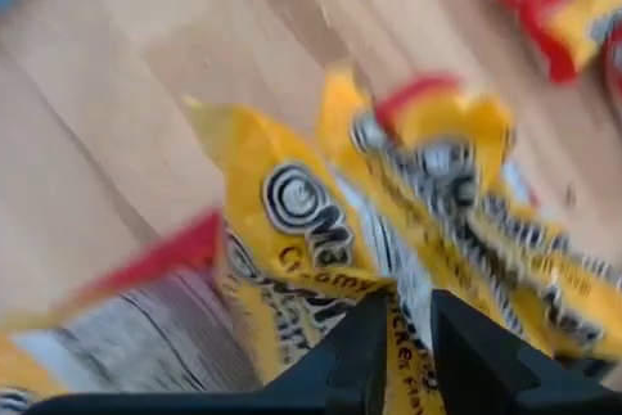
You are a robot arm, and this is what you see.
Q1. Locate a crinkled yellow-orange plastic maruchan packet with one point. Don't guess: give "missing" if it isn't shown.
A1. (460, 224)

